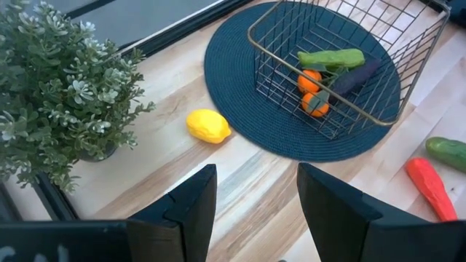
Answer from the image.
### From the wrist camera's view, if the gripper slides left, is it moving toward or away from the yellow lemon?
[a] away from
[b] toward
[b] toward

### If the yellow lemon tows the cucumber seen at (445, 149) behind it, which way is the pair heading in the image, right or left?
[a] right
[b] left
[b] left

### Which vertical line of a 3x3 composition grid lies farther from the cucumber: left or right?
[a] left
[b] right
[a] left

